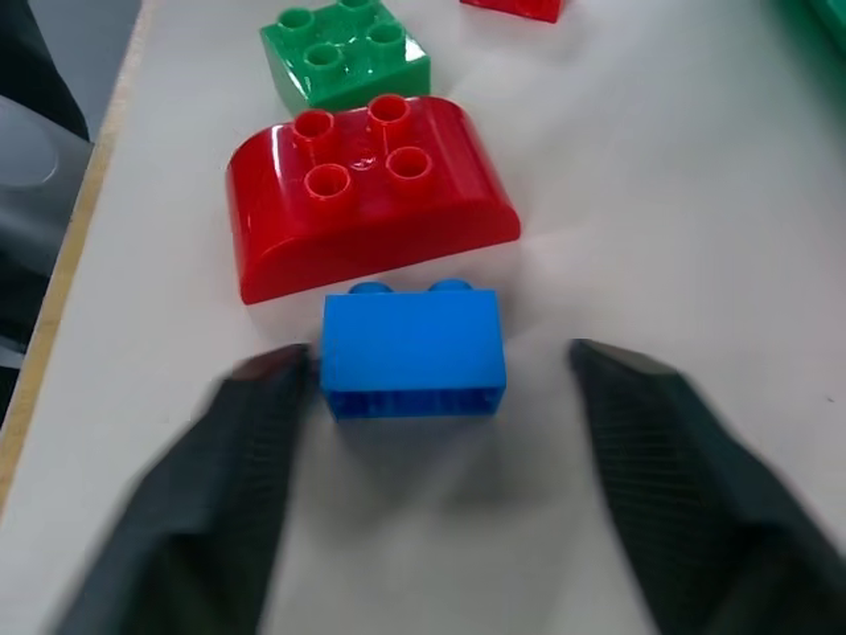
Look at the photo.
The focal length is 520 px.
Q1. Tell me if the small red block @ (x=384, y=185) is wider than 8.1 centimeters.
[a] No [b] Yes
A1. a

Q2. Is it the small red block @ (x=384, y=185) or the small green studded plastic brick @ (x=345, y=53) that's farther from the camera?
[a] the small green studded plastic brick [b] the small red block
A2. a

